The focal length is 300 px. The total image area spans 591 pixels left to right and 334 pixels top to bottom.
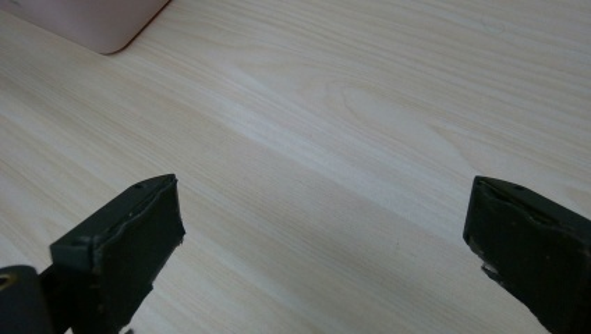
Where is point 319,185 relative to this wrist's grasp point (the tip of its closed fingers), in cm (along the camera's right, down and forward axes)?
(0.8, 0.6, 8.7)

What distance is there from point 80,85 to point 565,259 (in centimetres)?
31.9

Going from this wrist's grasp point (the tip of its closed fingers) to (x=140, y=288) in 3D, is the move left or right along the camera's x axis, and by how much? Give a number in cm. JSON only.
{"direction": "left", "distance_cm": 4.6}

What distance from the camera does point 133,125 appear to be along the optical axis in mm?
233

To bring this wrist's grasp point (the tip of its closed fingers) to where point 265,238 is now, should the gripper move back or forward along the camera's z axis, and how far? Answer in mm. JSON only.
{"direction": "forward", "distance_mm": 77}

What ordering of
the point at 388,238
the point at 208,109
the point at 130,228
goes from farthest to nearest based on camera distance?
the point at 208,109, the point at 388,238, the point at 130,228

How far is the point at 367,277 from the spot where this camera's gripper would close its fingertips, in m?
0.091

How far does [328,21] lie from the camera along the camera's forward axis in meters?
0.259

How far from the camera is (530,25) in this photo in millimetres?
237

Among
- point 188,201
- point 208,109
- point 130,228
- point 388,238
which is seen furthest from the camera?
point 208,109

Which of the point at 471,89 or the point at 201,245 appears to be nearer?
the point at 201,245

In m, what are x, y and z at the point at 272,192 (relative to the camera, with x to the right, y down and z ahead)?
(-0.015, 0.017, 0.201)

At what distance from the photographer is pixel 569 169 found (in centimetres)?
18.9

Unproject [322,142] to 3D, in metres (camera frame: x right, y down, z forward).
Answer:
(0.019, -0.017, 0.212)

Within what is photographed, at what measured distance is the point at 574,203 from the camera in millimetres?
180

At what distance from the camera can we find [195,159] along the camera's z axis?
21.6 cm

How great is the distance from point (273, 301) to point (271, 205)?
2.27 inches

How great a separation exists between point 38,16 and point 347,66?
10.38 inches

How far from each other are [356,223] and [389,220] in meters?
0.020

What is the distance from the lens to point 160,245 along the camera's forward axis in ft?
0.265

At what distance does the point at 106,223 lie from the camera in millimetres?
65

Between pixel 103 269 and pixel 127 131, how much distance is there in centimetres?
19.9

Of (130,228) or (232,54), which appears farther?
(232,54)

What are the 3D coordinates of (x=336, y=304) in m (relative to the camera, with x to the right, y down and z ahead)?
(0.024, 0.078, 0.171)

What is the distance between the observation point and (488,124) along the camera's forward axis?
0.675 feet

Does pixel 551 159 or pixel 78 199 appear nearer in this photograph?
pixel 551 159

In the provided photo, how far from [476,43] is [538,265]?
221 millimetres
